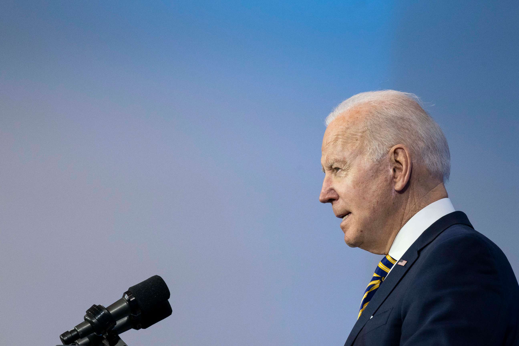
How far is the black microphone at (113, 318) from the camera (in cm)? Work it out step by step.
Opposite edges: (63, 344), (170, 292)
Actual size across the line of sight ~ 17.3 cm
Apparent size = sqrt((170 - 63)**2 + (344 - 292)**2) = 119 px
Focal length ~ 3890 px
Depth = focal length * actual size / apparent size = 3890 * 17.3 / 119 = 565.5 cm
